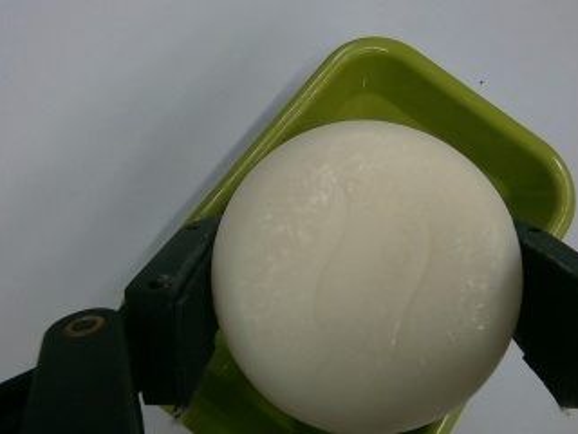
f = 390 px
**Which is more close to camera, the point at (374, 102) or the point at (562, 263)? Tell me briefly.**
the point at (562, 263)

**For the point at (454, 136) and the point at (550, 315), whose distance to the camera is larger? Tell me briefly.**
My answer is the point at (454, 136).

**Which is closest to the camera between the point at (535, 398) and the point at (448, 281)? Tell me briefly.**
The point at (448, 281).

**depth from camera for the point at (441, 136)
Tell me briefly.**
About 142 mm from the camera.

